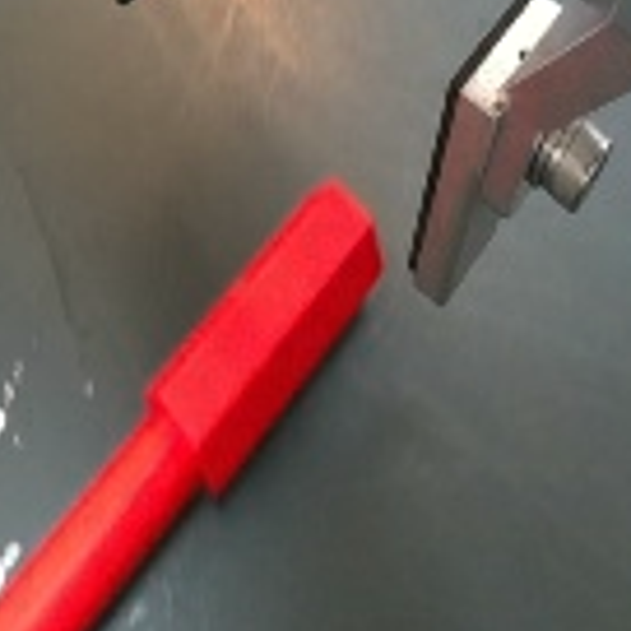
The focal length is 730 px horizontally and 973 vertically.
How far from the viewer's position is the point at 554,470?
169mm

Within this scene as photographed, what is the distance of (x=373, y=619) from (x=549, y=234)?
3.40 inches

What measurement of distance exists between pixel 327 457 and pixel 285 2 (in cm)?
10.3

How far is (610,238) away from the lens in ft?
0.63

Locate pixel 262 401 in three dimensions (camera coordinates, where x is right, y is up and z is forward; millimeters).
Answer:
(-11, -13, 151)

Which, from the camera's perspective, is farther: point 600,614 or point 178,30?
point 178,30

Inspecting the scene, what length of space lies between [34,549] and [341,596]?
6.5 cm

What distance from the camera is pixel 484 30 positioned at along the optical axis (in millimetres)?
211

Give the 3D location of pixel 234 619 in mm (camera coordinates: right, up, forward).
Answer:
(-17, -46, 151)

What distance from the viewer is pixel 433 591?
6.18 inches

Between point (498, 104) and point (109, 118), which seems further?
point (109, 118)

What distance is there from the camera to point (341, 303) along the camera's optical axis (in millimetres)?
161

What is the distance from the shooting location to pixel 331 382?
0.558 feet

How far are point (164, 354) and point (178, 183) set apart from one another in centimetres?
3.6

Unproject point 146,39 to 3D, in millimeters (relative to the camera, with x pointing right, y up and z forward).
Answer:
(-48, 59, 199)

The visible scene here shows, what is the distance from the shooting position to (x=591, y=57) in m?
0.10

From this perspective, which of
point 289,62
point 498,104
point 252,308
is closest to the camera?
point 498,104

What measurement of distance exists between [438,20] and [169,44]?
78 millimetres

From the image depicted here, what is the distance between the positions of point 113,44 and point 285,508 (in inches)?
4.27

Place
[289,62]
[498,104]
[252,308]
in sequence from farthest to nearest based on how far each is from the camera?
[289,62] > [252,308] > [498,104]

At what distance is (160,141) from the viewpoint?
0.615 feet

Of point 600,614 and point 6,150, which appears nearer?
point 600,614

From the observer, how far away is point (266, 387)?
0.495 ft
